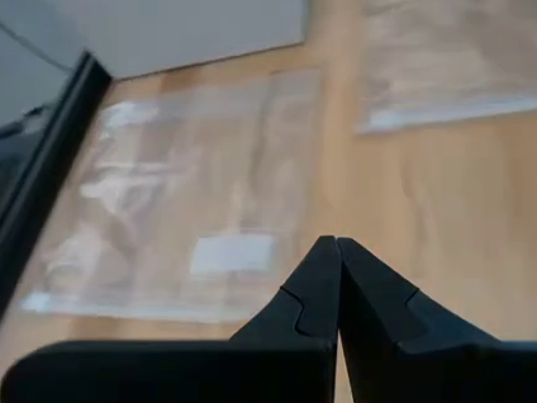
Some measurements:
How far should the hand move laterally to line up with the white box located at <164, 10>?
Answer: left: 98 millimeters
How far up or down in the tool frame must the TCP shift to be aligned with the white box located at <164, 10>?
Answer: up: 71 millimeters
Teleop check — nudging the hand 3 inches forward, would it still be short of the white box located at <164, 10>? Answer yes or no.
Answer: yes
